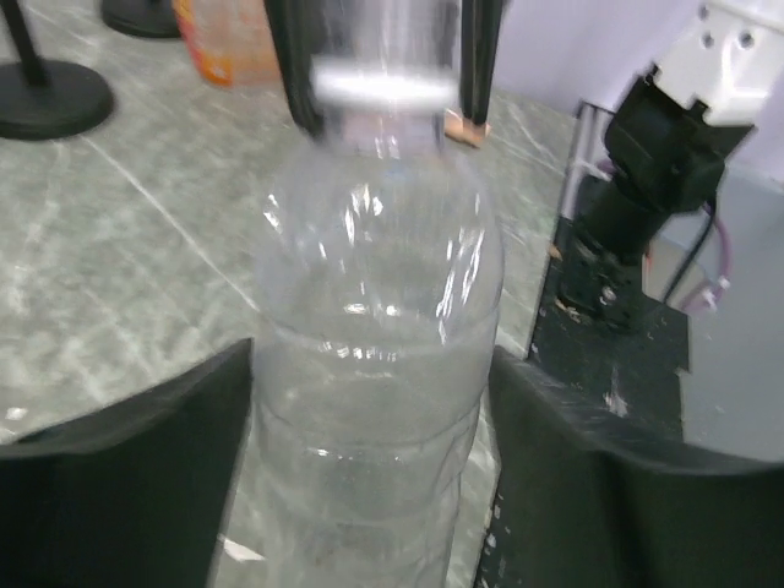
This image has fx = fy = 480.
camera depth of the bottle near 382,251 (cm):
10.2
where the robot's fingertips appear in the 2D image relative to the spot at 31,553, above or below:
above
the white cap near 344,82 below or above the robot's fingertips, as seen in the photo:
above
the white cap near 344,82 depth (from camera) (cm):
9.6
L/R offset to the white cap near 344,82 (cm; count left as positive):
0.3
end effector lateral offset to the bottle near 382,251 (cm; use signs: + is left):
-0.4
